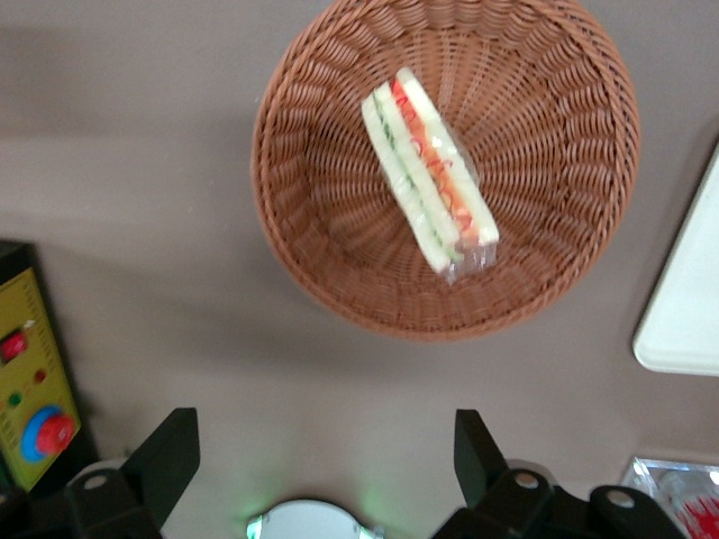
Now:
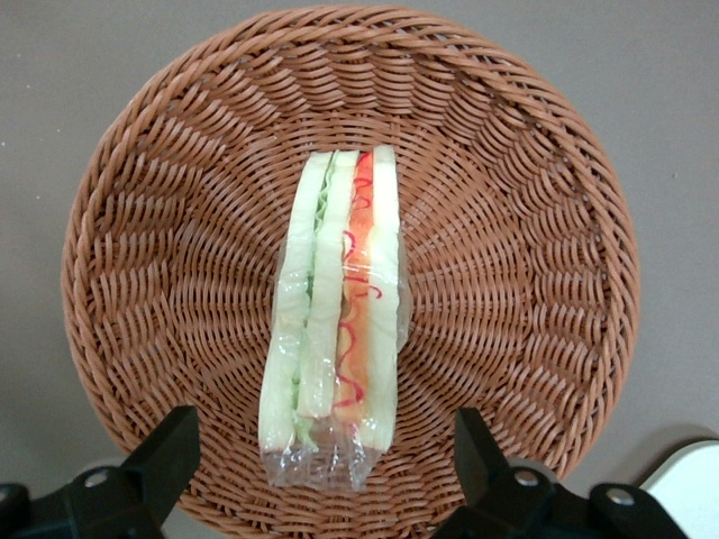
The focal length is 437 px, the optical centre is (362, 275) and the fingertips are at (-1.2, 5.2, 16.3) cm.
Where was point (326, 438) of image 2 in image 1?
[465, 250]
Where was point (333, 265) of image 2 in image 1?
[416, 163]
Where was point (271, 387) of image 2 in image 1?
[424, 242]
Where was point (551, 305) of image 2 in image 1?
[579, 142]
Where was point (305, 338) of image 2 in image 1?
[426, 209]
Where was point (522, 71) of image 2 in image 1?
out of view
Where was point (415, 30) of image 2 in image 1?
out of view
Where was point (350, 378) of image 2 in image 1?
[461, 215]
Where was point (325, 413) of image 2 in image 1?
[457, 239]
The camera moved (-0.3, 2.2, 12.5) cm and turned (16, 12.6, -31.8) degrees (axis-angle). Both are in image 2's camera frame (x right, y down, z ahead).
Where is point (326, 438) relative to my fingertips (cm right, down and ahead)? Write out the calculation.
Same point in image 1: (465, 250)
Lens distortion: small
Without the rotation = (465, 250) rotated by (-16, -12.6, 31.8) degrees = (337, 400)
Disparity in y = 400 - 438 = -38 px
Pixels from centre = 400 - 275 = 125 px
Depth = (focal length * move down - pixels from centre * move ahead) / disparity = (437 * 2.2 - 125 * 12.5) / (-38) = (961.4 - 1562.5) / (-38) = -601.1 / (-38) = 15.8 cm
Right of the camera = (x - centre x) * depth / focal length = (326 - 362) * 15.8 / 437 = -1.3 cm
Down from the camera = (y - centre y) * depth / focal length = (438 - 275) * 15.8 / 437 = 5.9 cm
From the fingertips = (right, down, depth) - fingertips = (-1.3, 5.9, 15.8) - (-1.2, 5.2, 16.3) = (-0.1, 0.7, -0.5) cm
Between the fingers? yes
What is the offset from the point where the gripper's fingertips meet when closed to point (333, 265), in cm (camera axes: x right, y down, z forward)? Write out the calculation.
Same point in image 1: (416, 163)
Lens distortion: small
Without the rotation = (416, 163) rotated by (-16, -12.6, 31.8) degrees = (340, 300)
Disparity in y = 300 - 265 = 35 px
Pixels from centre = 300 - 275 = 25 px
Depth = (focal length * move down - pixels from centre * move ahead) / disparity = (437 * 2.2 - 25 * 12.5) / 35 = (961.4 - 312.5) / 35 = 648.9 / 35 = 18.5 cm
Right of the camera = (x - centre x) * depth / focal length = (333 - 362) * 18.5 / 437 = -1.2 cm
Down from the camera = (y - centre y) * depth / focal length = (265 - 275) * 18.5 / 437 = -0.4 cm
From the fingertips = (right, down, depth) - fingertips = (-1.2, -0.4, 18.5) - (-1.2, 5.2, 16.3) = (0.0, -5.6, 2.2) cm
Between the fingers? no
